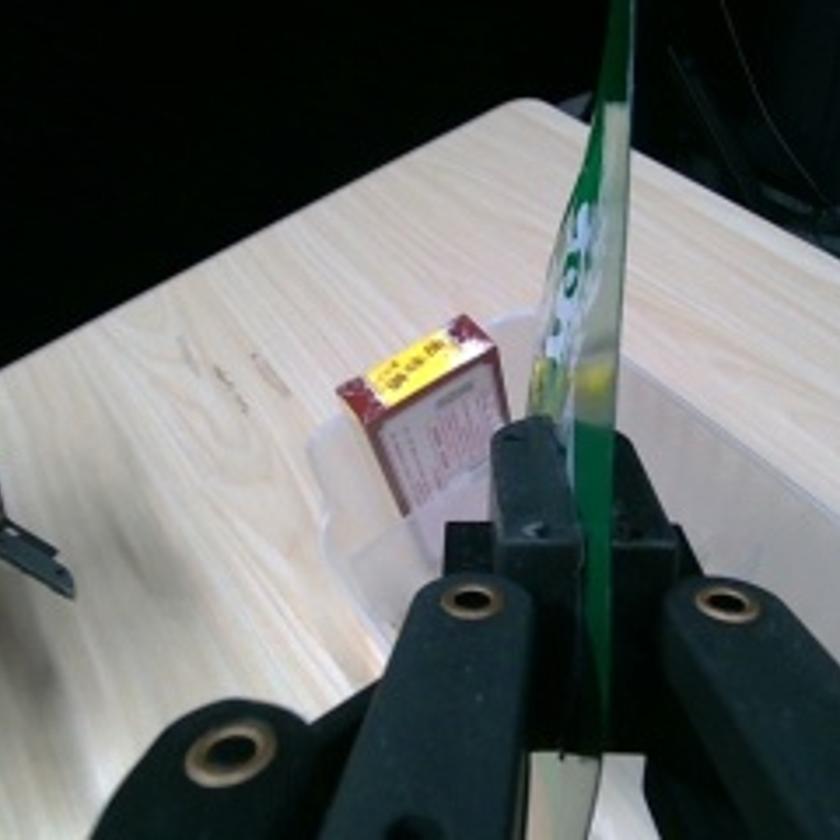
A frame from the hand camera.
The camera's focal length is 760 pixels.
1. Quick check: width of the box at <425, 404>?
5.9 centimetres
